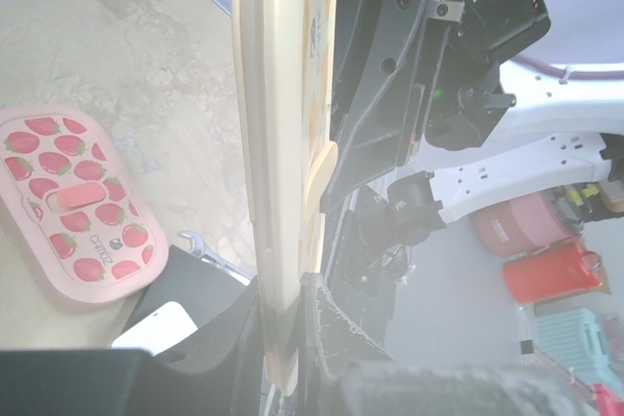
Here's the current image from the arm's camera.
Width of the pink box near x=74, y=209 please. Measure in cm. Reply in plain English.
Approximately 10.3 cm.
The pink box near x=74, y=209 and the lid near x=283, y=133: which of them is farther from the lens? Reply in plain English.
The pink box sits farther back.
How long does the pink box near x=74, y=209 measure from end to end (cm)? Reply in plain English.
It's about 18.7 cm long.
